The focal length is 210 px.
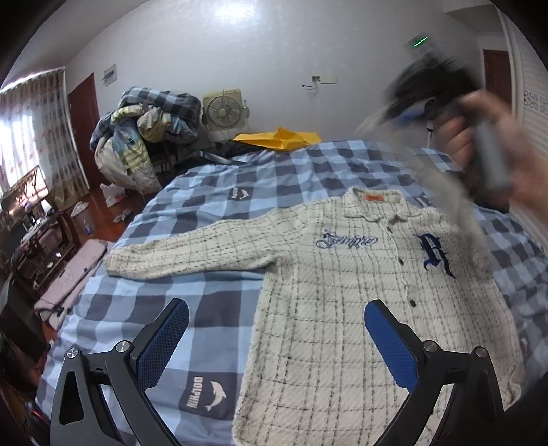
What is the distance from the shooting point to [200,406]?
0.673 feet

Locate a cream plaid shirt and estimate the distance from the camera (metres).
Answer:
(342, 309), 0.319 metres

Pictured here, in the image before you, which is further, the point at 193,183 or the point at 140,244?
the point at 193,183

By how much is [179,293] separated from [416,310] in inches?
17.28

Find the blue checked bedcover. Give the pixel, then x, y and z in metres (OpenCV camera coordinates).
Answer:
[154, 309], at (-0.238, 0.140, 0.339)

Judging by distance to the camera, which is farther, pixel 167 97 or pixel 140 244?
pixel 167 97

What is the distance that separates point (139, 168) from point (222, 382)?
152.5cm

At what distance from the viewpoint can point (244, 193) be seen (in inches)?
26.41

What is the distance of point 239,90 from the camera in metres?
1.499

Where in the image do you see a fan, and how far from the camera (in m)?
[224, 110], 1.614 m

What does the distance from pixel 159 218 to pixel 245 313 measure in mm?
466

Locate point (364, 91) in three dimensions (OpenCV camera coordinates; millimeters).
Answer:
(888, -1493, 1642)

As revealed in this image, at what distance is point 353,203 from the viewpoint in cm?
54.2

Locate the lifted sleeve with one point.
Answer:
(455, 199)

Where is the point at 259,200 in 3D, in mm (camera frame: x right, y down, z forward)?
(-55, -110, 630)

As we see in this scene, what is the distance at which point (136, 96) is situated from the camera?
0.995 m

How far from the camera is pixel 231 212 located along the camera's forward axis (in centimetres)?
58.7

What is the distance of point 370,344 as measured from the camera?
0.266 metres

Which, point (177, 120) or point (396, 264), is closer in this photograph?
point (396, 264)

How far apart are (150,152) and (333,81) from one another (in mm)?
1818

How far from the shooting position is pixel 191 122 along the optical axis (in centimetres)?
148.5
